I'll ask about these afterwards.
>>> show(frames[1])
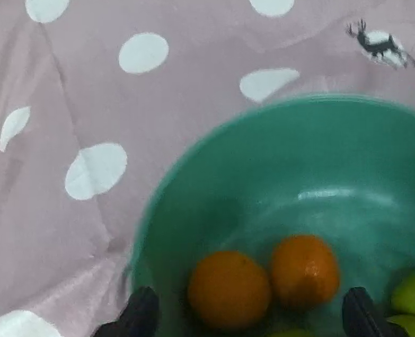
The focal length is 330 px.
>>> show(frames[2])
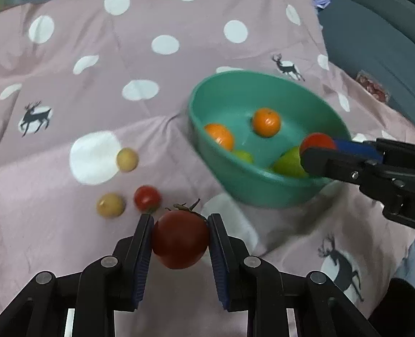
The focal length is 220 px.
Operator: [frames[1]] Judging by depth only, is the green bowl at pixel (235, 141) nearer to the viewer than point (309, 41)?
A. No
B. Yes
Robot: B
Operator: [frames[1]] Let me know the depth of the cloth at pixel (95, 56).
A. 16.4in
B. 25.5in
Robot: A
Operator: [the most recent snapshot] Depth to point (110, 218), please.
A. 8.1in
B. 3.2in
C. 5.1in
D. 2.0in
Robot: A
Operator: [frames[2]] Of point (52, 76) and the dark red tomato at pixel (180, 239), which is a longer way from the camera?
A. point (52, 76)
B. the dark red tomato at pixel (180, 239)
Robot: A
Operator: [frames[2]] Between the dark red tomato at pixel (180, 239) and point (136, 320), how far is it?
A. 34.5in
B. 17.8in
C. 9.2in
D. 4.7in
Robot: D
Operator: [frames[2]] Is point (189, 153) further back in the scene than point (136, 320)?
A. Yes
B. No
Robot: A
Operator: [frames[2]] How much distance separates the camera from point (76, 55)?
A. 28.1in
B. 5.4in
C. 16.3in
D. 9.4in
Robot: C
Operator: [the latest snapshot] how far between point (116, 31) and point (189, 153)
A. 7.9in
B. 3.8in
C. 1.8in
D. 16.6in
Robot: D
